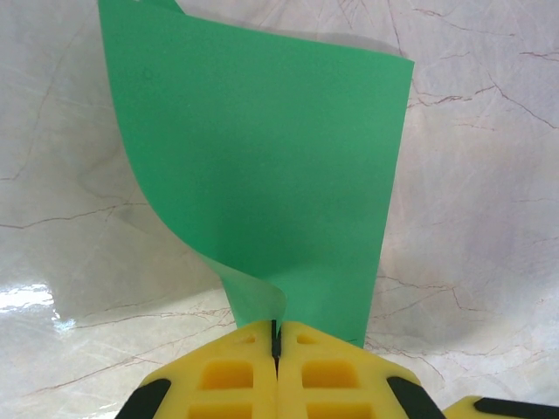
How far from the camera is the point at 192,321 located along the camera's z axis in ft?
0.36

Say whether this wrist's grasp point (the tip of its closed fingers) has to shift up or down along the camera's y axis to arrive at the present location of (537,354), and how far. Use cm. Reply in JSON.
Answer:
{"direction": "down", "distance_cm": 5.5}

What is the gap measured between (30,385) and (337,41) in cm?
13.0

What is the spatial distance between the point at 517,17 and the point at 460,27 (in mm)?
27

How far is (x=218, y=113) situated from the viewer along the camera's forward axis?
0.09 meters

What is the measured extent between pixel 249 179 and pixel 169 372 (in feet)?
0.18

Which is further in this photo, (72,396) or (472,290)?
(472,290)

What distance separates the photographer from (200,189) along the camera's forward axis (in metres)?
0.10

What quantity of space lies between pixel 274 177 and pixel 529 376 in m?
0.23

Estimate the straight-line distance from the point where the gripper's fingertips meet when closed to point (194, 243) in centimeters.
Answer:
3.6

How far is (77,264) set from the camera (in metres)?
0.09

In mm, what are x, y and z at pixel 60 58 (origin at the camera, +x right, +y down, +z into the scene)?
(-47, -33, 75)

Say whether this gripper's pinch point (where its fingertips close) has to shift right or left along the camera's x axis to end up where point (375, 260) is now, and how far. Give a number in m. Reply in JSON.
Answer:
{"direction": "right", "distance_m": 0.038}

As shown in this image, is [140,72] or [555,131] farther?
[555,131]

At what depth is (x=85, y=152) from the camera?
8.2 centimetres

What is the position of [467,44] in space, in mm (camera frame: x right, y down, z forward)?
(66, -57, 116)

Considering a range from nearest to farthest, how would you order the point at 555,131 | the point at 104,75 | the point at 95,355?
the point at 104,75 < the point at 95,355 < the point at 555,131

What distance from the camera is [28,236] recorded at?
0.273 ft

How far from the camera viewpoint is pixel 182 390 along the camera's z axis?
59mm

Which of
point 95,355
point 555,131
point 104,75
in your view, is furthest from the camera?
point 555,131

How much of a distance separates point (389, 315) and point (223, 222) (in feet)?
0.29

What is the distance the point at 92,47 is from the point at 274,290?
0.282 ft

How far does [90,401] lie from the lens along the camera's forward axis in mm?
104

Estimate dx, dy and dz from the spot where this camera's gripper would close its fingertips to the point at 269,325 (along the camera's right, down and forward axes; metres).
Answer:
(-0.002, -0.006, -0.007)

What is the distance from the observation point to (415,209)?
131mm

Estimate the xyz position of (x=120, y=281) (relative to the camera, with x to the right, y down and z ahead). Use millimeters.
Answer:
(-43, 20, 96)

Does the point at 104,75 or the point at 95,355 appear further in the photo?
the point at 95,355
